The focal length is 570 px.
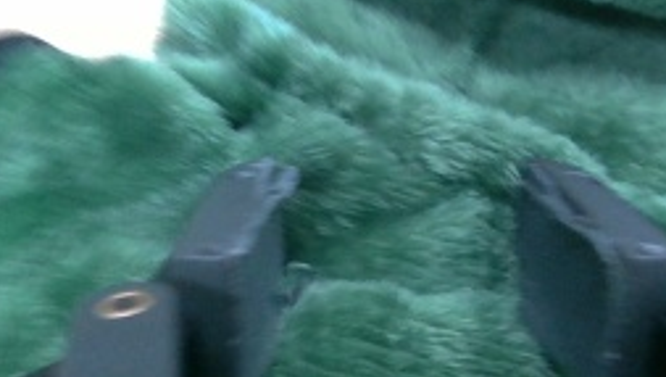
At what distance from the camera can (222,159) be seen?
0.113 metres

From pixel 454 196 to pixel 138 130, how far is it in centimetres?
6.5

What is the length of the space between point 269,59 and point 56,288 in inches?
2.40

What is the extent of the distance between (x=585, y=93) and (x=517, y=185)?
0.097 ft

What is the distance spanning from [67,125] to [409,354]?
3.41 inches

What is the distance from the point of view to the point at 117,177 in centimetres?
11.5

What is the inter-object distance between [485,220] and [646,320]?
0.034 meters

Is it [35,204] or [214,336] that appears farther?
[35,204]

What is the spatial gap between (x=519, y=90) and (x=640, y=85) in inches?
0.90

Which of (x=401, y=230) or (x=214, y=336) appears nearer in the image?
(x=214, y=336)

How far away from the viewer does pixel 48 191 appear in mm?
116

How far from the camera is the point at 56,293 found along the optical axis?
0.325ft

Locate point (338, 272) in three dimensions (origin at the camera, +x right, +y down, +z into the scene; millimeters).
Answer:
(1, 15, 100)

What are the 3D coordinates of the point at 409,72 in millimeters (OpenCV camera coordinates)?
(17, -25, 122)

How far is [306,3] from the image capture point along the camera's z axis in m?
0.134

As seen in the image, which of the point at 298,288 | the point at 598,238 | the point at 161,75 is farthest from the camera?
the point at 161,75

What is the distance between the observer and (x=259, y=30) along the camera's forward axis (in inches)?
5.02

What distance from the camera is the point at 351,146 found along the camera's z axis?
10.7cm

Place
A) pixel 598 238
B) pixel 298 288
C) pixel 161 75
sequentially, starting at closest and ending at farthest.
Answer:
1. pixel 598 238
2. pixel 298 288
3. pixel 161 75

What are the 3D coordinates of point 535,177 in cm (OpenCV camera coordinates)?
(3.3, -0.2, 9.1)

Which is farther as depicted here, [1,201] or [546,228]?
[1,201]

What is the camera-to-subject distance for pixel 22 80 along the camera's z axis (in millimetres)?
132

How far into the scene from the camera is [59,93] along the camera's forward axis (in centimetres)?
12.8
